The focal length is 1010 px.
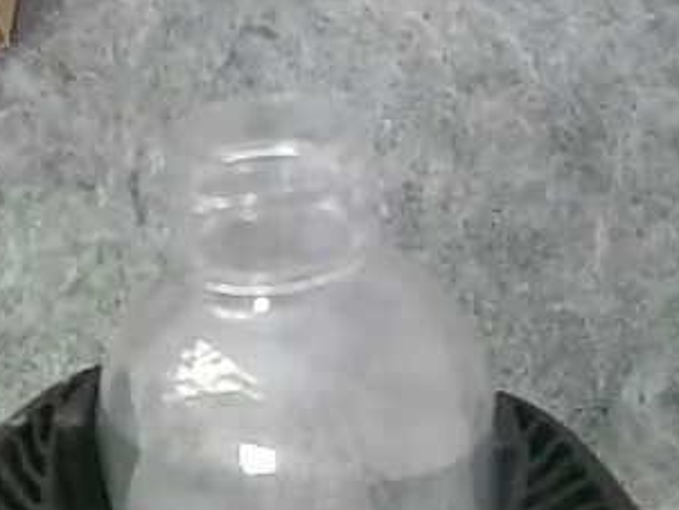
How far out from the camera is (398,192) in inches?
8.25

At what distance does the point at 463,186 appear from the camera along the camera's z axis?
0.692 ft

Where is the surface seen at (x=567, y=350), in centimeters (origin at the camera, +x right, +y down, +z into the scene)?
(4.6, 1.9, 20.8)

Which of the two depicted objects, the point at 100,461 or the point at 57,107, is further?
the point at 57,107

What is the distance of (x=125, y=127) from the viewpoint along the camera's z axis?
0.207 metres

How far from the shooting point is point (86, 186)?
0.205 m

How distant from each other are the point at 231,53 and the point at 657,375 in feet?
0.357

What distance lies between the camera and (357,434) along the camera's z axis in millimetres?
131

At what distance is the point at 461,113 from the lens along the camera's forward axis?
21.3 centimetres

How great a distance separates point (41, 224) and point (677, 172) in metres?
0.131

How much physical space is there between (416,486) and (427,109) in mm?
102

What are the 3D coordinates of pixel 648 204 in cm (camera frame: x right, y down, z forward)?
(6.3, -1.0, 21.3)

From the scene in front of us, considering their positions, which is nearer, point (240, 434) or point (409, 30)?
point (240, 434)

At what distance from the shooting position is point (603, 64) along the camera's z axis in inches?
8.52

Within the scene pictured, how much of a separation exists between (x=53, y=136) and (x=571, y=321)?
11.2 cm

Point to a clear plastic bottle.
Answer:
(294, 362)

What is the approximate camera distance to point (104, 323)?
0.202 metres
